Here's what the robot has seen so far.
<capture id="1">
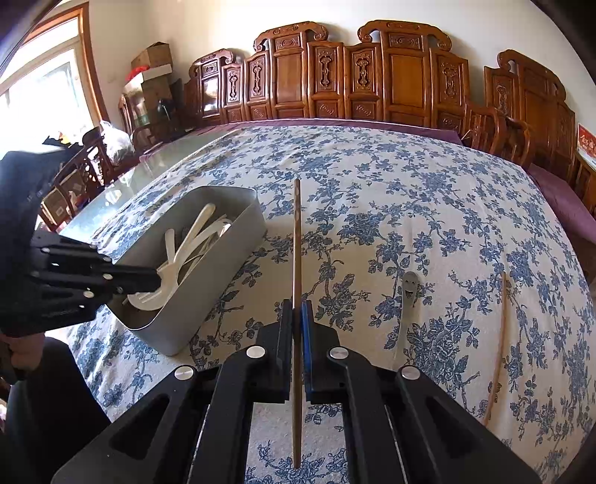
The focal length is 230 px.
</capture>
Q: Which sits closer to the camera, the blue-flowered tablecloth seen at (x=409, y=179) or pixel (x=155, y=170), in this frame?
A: The blue-flowered tablecloth seen at (x=409, y=179)
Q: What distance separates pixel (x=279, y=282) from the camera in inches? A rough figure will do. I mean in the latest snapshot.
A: 9 inches
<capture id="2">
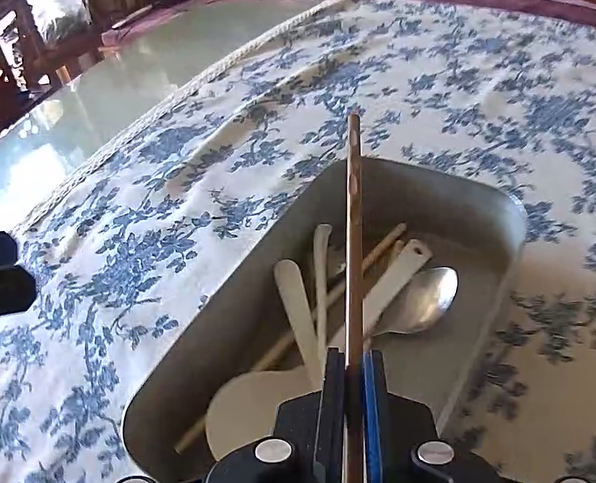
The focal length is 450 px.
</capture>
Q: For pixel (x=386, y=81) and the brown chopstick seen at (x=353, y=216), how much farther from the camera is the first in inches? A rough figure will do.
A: 11 inches
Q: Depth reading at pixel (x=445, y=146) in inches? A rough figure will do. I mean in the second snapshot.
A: 14 inches
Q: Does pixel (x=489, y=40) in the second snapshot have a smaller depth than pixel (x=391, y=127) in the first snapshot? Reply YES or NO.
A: YES
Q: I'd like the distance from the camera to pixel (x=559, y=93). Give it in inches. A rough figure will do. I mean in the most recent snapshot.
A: 15 inches
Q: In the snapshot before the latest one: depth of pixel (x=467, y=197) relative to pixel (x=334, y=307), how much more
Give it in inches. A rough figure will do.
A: 4 inches
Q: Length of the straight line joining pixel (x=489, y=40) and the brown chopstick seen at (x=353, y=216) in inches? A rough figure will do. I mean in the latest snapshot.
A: 18 inches
